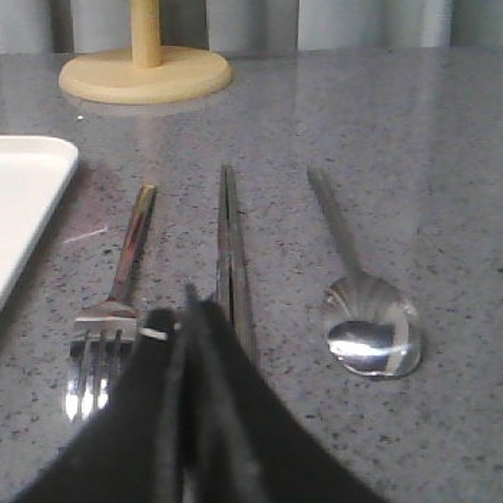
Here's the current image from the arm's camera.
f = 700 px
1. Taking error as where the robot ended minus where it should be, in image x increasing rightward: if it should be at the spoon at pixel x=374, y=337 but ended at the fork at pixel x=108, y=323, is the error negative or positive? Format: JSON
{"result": "negative"}
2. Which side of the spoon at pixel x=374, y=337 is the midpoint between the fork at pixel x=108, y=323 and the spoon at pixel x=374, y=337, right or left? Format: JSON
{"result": "left"}
